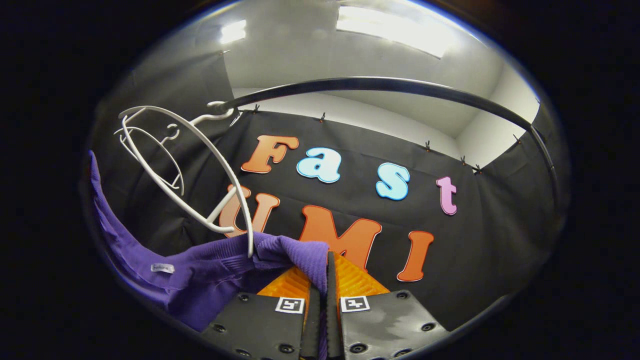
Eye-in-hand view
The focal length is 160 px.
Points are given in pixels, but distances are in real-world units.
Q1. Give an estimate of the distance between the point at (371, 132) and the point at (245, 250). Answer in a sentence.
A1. distance from the point at (371, 132) to the point at (245, 250) is roughly 106.3 cm

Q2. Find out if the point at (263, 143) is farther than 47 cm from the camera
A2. yes

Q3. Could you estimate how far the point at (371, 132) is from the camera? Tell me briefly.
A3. The depth of the point at (371, 132) is 99.2 cm.

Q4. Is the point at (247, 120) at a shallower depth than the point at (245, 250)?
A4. no

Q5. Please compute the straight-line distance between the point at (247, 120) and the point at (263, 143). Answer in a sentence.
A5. The vector from the point at (247, 120) to the point at (263, 143) has a length of 36.7 cm.

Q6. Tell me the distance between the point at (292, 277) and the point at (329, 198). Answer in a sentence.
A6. The 3D distance between the point at (292, 277) and the point at (329, 198) comes to 64.7 cm.

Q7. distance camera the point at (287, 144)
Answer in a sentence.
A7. The range from the camera to the point at (287, 144) is 92.4 cm.

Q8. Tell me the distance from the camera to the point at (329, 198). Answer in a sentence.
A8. The z-distance from the camera to the point at (329, 198) is 73.3 cm.

